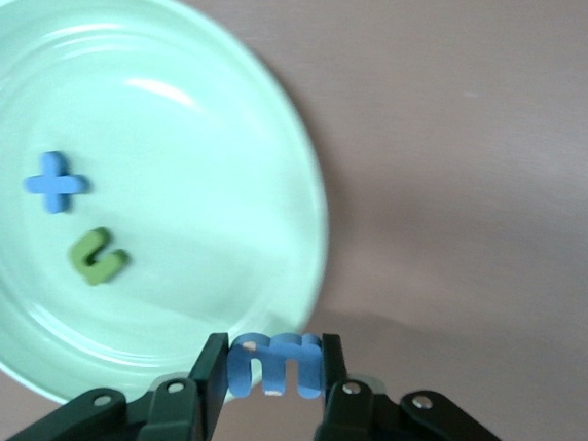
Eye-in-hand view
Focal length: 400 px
Measured from the camera, the farther of the point at (347, 309) and the point at (432, 42) is the point at (347, 309).
From where the picture was taken, the pale green plate at (224, 123) is about 7 inches away.
The point at (455, 15) appears at a camera distance of 6 inches.
Relative to the camera, the point at (9, 134) sits at a depth of 8 inches.
The point at (9, 134) and the pale green plate at (224, 123) are 4 inches apart.
The camera sees the point at (537, 374) at a depth of 8 inches.
